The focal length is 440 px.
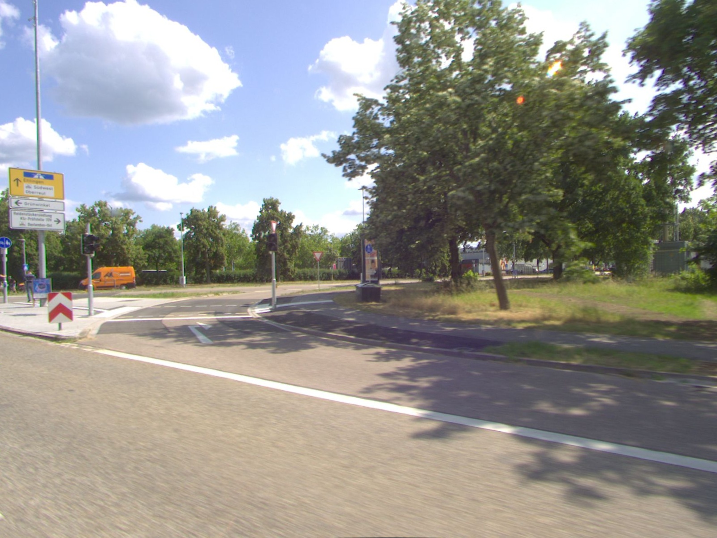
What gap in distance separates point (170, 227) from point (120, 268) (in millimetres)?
14819

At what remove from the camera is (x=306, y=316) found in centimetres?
1553

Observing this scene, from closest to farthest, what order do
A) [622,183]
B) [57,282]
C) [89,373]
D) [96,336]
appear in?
[89,373]
[96,336]
[622,183]
[57,282]

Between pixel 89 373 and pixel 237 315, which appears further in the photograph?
pixel 237 315

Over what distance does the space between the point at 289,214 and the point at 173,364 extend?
56.9 metres

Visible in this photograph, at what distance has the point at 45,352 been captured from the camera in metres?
9.06

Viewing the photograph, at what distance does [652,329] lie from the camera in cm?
1036

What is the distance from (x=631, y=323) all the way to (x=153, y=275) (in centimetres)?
5962

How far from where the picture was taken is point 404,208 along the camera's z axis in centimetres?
1498

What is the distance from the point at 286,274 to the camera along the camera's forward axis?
6767 centimetres

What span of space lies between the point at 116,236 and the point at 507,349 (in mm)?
52955

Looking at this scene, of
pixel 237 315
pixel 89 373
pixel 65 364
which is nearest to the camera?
pixel 89 373

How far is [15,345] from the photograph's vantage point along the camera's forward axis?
10033mm

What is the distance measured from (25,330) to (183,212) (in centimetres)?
4485

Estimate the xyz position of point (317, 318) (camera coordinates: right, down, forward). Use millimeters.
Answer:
(-1340, 1575, 14602)

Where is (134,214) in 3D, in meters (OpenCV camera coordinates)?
(-26.64, -6.26, 54.69)

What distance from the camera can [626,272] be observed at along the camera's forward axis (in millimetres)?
32826

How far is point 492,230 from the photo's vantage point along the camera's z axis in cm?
1212

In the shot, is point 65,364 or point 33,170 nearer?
point 65,364

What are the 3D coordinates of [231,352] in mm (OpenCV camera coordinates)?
(-2568, 1629, 9083)

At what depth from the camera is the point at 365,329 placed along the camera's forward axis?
467 inches

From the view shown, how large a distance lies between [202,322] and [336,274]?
6405 cm

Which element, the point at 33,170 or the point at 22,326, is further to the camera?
the point at 33,170
